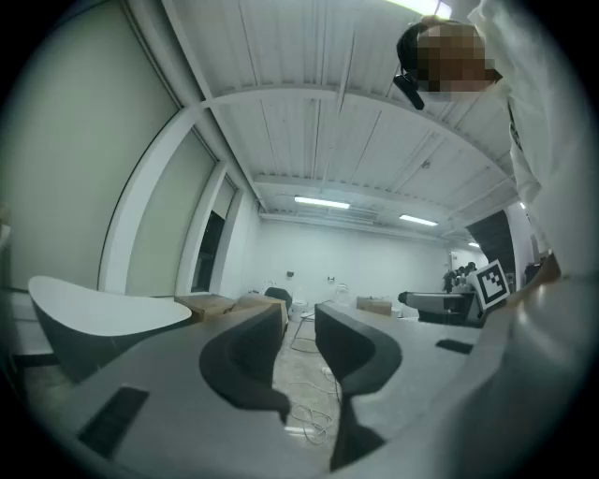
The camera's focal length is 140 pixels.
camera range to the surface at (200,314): 107.4cm
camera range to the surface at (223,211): 245.2cm
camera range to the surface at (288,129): 166.3cm
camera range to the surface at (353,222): 359.2cm
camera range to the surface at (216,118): 129.8cm
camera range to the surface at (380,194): 252.1cm
